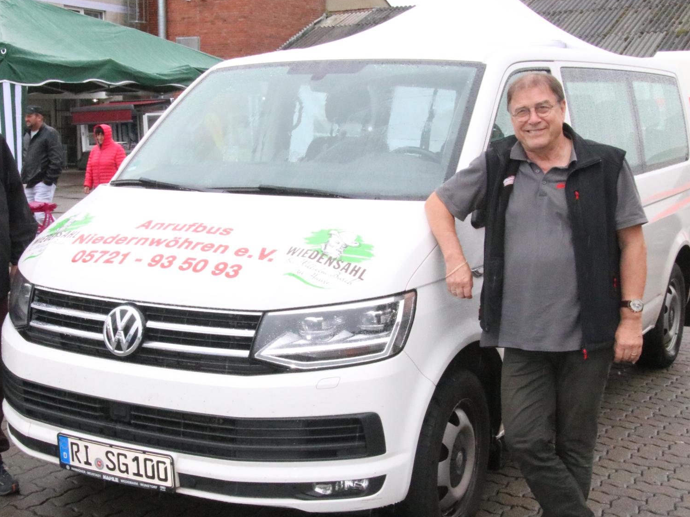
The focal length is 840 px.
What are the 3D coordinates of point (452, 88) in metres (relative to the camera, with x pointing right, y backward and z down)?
(0.49, -3.82, -0.77)

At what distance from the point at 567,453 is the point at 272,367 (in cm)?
123

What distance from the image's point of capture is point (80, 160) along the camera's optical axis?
2829 cm

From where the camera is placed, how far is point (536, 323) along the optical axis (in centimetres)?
307

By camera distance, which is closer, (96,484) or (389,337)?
(389,337)

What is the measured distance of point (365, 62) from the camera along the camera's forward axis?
4.12m

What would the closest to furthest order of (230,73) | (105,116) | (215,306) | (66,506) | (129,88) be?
(215,306)
(66,506)
(230,73)
(129,88)
(105,116)

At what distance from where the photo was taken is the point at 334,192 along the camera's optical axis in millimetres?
3552

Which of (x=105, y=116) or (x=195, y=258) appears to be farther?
(x=105, y=116)

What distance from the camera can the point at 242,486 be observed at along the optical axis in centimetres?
288

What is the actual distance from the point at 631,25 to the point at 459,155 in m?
22.4

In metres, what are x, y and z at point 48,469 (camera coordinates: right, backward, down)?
(-1.53, -4.26, 1.09)

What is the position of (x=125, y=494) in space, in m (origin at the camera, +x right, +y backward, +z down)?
(-1.05, -3.97, 1.13)

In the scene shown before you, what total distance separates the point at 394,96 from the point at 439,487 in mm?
1764

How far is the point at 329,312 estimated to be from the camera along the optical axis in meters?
2.91

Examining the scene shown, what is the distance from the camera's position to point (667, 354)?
6222mm

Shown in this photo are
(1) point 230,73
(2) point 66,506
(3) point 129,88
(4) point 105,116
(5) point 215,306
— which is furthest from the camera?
(4) point 105,116

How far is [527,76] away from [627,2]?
2499 cm

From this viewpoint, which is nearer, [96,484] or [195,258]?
[195,258]

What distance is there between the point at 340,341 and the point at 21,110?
6.53 meters

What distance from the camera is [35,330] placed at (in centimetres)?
331

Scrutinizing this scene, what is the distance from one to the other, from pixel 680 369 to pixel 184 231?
4.55m

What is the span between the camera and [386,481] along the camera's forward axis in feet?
9.60
